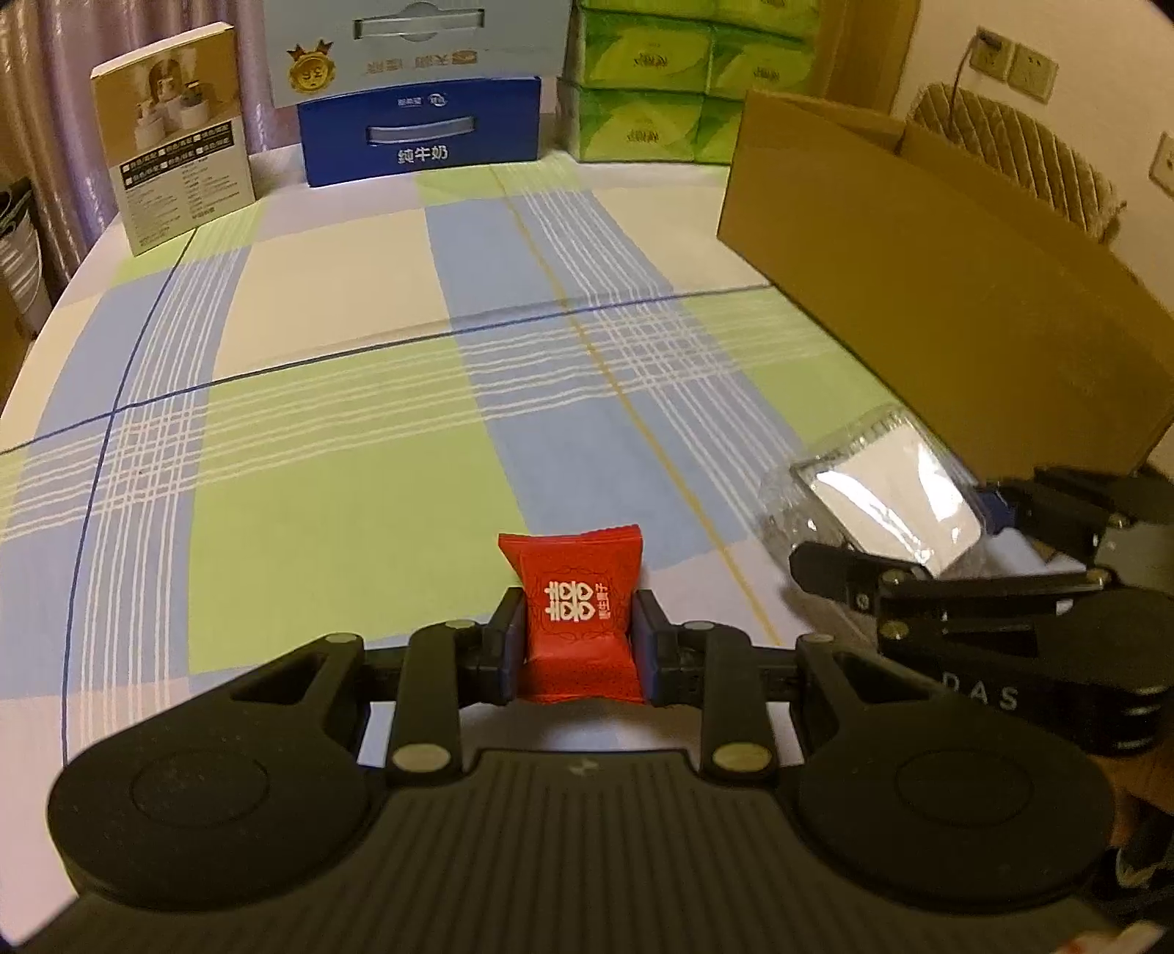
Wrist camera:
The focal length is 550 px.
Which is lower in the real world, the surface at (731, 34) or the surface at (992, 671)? The surface at (992, 671).
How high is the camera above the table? Roughly 18.2 cm.
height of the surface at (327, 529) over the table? Roughly 0.0 cm.
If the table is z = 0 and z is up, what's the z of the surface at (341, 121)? Roughly 6.4 cm.
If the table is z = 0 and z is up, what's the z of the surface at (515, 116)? Roughly 5.0 cm.
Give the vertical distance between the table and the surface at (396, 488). Roughly 0.0 cm.
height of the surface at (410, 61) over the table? Roughly 11.4 cm.
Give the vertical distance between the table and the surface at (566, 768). Roughly 11.3 cm.
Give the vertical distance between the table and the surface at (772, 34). Roughly 17.1 cm.
